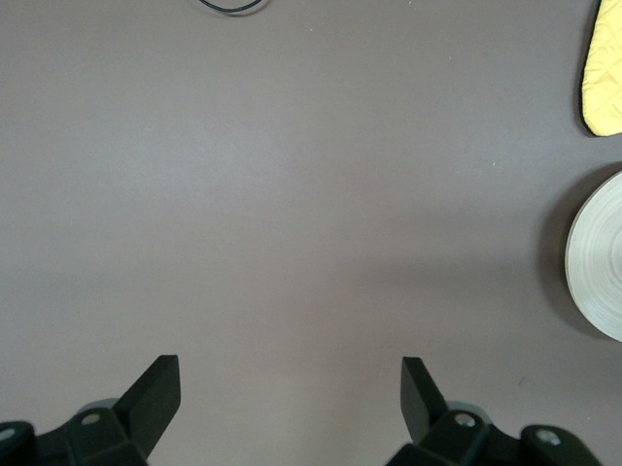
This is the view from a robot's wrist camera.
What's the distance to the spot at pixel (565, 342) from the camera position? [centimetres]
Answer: Looks like 64.0 centimetres.
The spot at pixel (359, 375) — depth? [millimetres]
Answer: About 656 millimetres from the camera.
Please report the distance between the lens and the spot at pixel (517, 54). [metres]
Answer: I'd say 0.578 metres.
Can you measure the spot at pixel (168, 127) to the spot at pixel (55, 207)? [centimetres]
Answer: ~23.7 centimetres
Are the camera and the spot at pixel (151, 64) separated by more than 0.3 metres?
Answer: yes
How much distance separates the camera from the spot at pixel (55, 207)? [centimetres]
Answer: 62.8 centimetres or so.
